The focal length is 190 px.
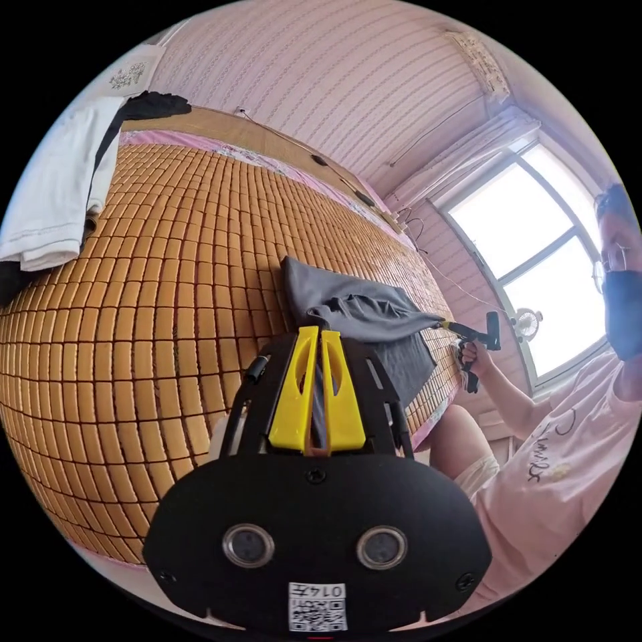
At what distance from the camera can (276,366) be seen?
0.089 meters

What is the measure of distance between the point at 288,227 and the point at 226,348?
31.1 centimetres

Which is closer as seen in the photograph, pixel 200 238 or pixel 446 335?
pixel 200 238

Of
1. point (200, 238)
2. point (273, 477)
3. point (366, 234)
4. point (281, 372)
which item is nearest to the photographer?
point (273, 477)

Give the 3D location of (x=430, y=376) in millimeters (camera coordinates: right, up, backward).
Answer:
(312, -146, -483)

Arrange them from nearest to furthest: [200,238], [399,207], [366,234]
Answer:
[200,238] → [366,234] → [399,207]

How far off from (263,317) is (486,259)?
2041mm

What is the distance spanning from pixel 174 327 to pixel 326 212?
1.835 feet

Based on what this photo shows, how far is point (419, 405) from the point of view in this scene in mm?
396

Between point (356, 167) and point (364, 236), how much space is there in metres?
1.430

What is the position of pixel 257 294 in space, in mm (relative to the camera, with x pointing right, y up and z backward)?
(-94, 46, -257)

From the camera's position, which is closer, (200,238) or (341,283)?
(200,238)

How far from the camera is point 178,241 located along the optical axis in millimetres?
205

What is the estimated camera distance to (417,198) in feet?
4.906

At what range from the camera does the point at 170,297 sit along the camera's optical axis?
0.174 m

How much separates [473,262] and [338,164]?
1.469m

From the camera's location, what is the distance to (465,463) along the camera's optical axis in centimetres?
36.5

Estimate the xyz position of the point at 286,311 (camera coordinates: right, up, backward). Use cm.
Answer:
(-5.3, 2.1, -27.3)

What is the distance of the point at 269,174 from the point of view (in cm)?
46.5

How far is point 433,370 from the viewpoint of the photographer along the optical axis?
51.4 cm

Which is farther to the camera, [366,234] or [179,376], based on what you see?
[366,234]

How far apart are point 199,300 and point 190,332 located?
44mm

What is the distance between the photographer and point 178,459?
11.5 cm
